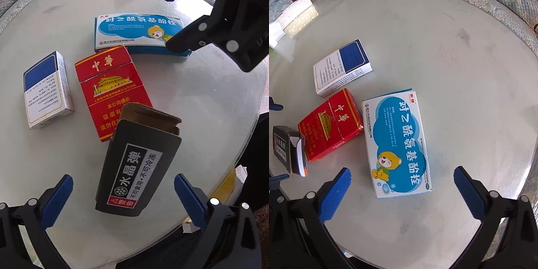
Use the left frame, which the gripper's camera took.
Between the white warning label at (x=137, y=172) and the spot at (x=189, y=180), the one that lies farther from the camera is the spot at (x=189, y=180).
Of the spot at (x=100, y=103) and the spot at (x=19, y=108), the one farther from the camera is the spot at (x=19, y=108).
Along the camera's viewing axis, the spot at (x=68, y=184) is 9.2 centimeters out.
Between the spot at (x=138, y=47) and the spot at (x=217, y=160), the nearer to the camera turns out to be the spot at (x=138, y=47).
The spot at (x=137, y=157) sits 9.1 centimeters from the camera.
